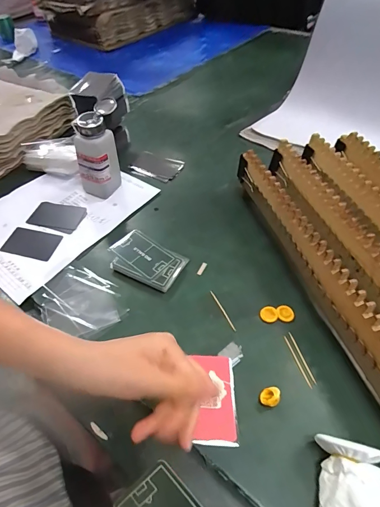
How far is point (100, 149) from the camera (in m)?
0.51
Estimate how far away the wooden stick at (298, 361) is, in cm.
36.9
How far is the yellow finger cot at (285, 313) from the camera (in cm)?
40.1
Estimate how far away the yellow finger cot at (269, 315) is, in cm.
39.9
